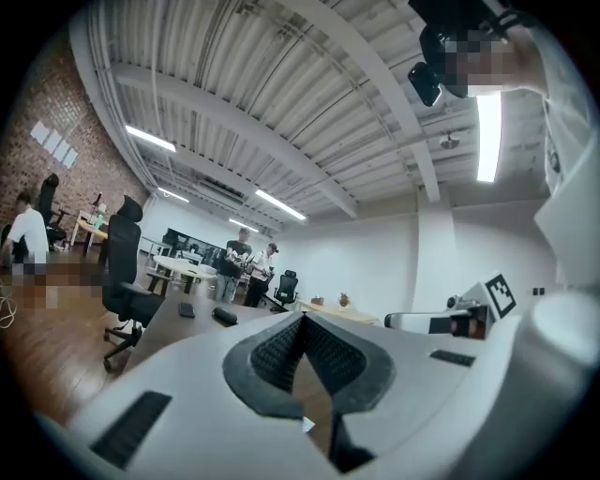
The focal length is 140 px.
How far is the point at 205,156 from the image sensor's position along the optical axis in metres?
2.59

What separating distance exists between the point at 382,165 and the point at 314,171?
3.662 feet

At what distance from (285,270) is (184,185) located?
14.194ft

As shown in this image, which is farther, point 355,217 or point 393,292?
point 355,217

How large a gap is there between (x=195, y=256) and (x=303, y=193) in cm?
371.4

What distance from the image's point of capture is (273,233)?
18.656 ft

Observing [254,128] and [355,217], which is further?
[355,217]

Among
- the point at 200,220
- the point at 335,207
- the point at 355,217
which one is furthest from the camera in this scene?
the point at 200,220

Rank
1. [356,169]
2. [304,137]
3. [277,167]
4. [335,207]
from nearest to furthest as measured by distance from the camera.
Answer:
[304,137]
[356,169]
[277,167]
[335,207]

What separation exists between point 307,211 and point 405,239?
8.926 feet

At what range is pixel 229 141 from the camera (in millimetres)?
2133

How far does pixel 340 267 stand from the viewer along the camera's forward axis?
119.90 inches

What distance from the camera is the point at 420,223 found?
1834 mm

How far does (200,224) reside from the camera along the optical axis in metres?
4.51

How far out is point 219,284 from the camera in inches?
76.36

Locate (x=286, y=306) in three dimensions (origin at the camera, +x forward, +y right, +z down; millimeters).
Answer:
(3843, -440, 1896)

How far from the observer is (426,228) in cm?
175.1

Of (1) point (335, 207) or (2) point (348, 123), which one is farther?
(1) point (335, 207)

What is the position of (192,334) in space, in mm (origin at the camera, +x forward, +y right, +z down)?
(441, -458, 395)

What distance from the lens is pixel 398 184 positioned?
2.14 metres

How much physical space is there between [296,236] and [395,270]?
3103 millimetres

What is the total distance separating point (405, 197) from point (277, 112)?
2.62m

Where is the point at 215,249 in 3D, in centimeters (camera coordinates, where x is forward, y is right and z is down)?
(485.2, -326.3, 35.9)
